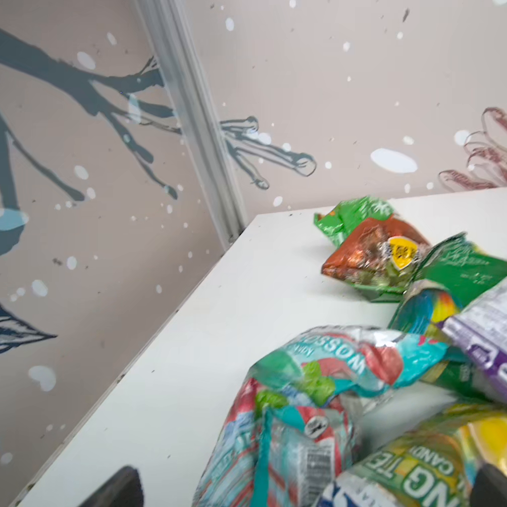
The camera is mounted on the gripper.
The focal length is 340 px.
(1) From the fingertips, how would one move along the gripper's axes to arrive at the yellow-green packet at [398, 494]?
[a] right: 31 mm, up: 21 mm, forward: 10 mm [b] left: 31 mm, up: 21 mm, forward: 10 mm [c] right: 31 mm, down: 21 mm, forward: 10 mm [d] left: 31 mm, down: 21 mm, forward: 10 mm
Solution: c
